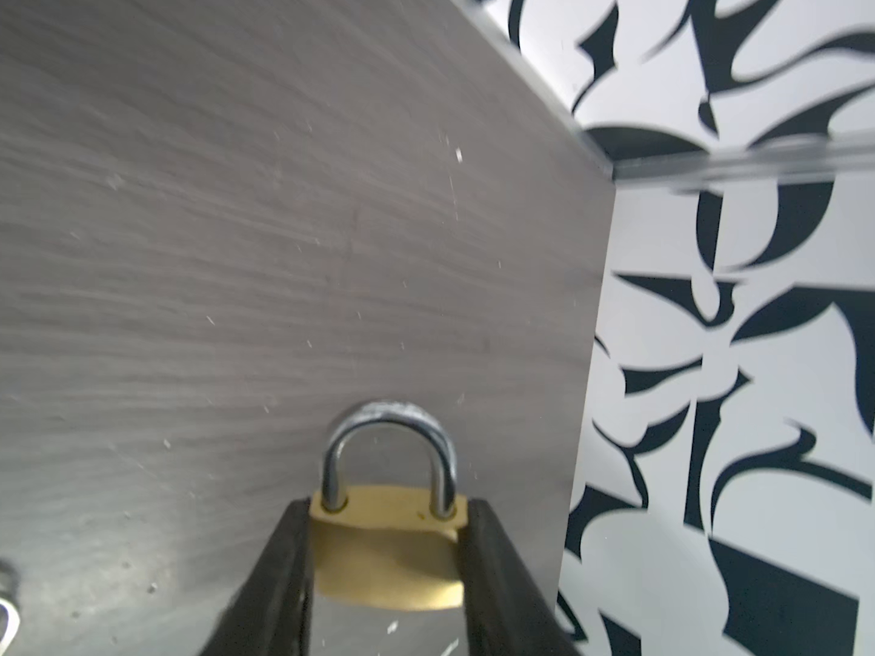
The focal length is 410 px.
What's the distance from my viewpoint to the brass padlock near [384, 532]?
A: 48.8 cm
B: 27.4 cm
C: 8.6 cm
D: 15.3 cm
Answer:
C
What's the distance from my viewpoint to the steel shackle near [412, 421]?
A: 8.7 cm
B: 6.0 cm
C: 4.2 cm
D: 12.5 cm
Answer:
A
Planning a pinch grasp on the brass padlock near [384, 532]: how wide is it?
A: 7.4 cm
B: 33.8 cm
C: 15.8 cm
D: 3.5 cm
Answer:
D
